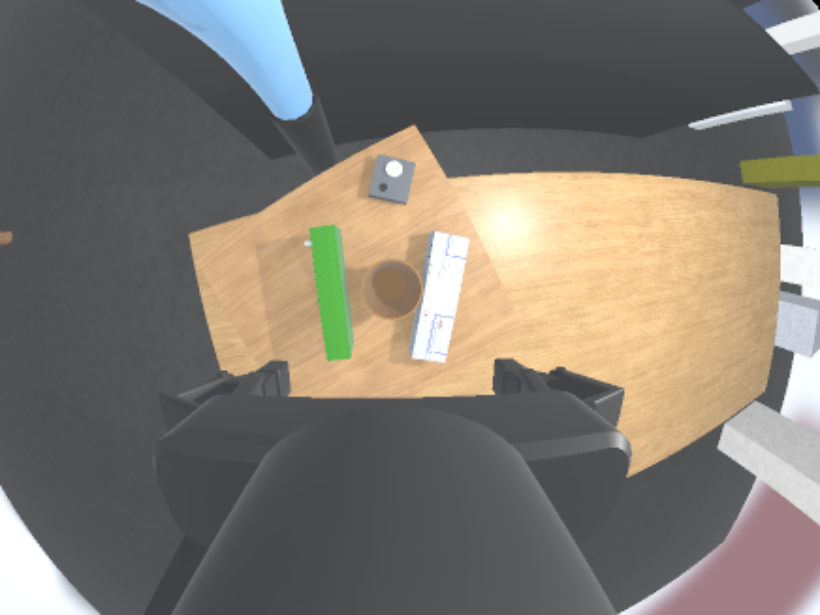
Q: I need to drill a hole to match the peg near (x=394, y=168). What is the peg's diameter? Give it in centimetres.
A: 2.6
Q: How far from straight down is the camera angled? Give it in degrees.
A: 12
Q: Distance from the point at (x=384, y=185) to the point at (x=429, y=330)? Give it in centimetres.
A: 24.2
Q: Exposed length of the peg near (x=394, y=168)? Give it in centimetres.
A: 0.6
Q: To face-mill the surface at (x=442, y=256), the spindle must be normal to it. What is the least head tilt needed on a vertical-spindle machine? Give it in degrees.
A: 1
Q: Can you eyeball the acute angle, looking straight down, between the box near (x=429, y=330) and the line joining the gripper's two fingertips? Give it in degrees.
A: 80
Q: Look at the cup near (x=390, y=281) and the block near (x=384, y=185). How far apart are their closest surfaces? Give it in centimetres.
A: 9.8
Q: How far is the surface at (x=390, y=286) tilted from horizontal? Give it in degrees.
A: 1
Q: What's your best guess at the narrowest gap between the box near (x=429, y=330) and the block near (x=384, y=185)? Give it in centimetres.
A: 6.0
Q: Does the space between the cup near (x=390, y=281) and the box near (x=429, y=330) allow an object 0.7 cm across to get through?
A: yes
